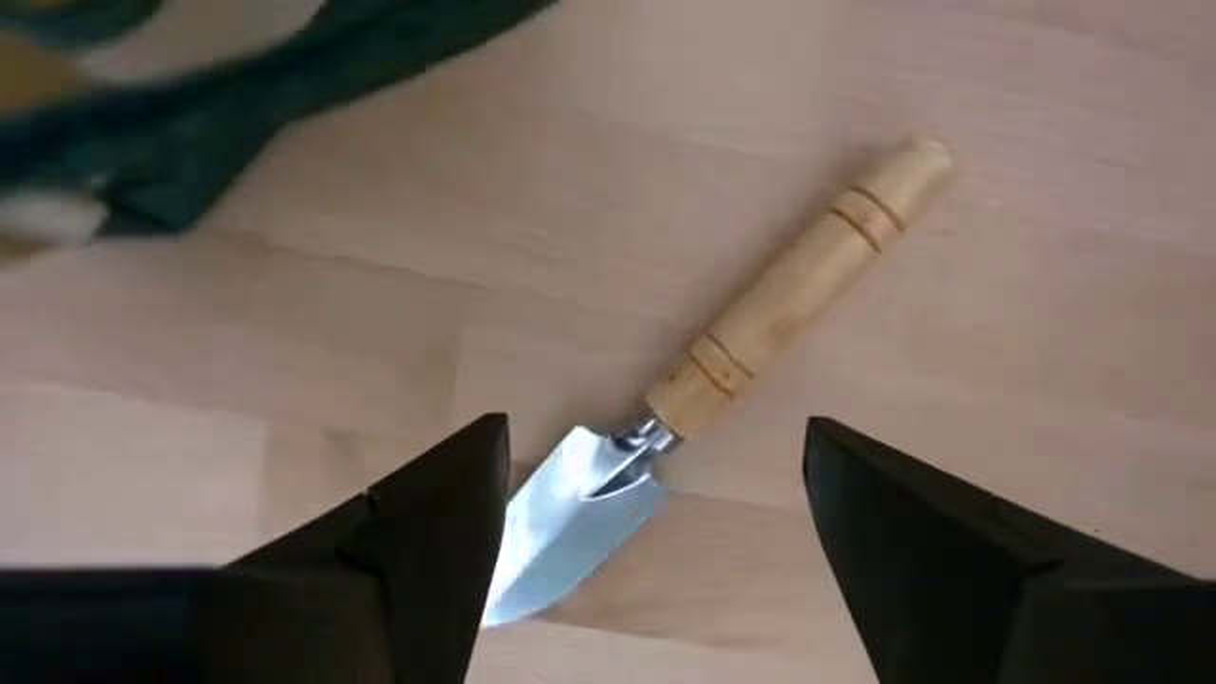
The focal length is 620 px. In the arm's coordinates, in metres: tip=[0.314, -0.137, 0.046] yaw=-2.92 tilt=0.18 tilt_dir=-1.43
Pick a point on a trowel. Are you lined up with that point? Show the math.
Trowel: at (713, 388)
Where the gripper would land: (641, 367)
Offset right in the image ≈ 0.019 m
Offset up in the image ≈ -0.004 m
Image right, in the arm's axes = (cos(yaw), sin(yaw)) = (cos(-2.92), sin(-2.92)) = (-0.976, -0.220)
Image up, in the arm's axes = (-sin(yaw), cos(yaw)) = (0.220, -0.976)
Move = offset right * image right + offset up * image up = 0.019 * (-0.976, -0.220) + (-0.004) * (0.220, -0.976) = (-0.019, 0.000) m
Goal = tip + move = (0.314, -0.137) + (-0.019, 0.000) = (0.295, -0.137) m
Distance to move = sqrt((-0.019)^2 + 0.000^2) = 0.019 m
Lined up (within 0.02 m)? 0.019 < 0.02, so yes
